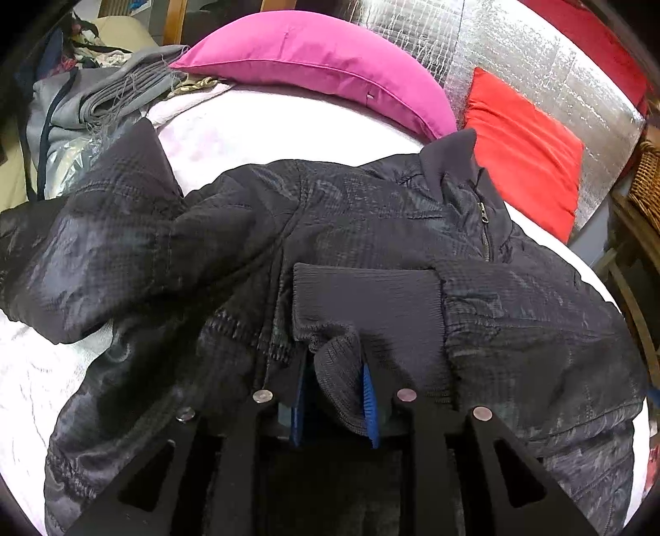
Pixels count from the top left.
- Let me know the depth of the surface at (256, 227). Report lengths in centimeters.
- Depth: 14 centimeters.
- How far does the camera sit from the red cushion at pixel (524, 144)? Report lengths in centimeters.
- It's 39 centimeters away.
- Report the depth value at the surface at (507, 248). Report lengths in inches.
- Roughly 9 inches from the viewpoint.
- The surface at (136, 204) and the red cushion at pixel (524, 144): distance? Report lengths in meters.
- I'd say 0.69 meters.
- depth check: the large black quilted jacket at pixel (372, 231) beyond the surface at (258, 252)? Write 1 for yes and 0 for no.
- 1
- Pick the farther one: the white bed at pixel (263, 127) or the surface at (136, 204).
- The white bed at pixel (263, 127).
